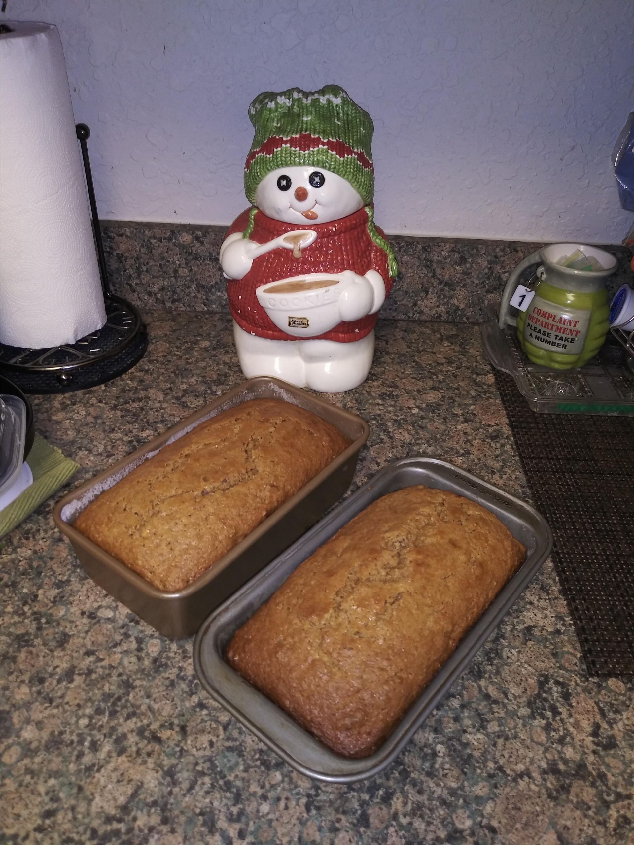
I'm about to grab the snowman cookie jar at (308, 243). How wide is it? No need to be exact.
around 15 centimetres
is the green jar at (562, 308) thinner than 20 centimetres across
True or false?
true
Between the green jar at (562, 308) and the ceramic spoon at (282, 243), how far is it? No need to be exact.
around 29 centimetres
